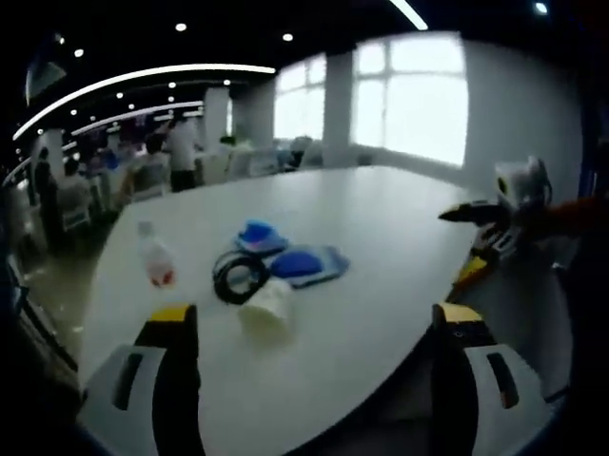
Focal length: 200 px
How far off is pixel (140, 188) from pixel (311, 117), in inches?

123.6 in

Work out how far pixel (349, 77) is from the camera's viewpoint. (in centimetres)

257.7 cm

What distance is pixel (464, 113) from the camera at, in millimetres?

1543 mm

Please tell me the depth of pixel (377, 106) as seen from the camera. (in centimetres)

243.9 cm

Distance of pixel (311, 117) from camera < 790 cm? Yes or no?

yes

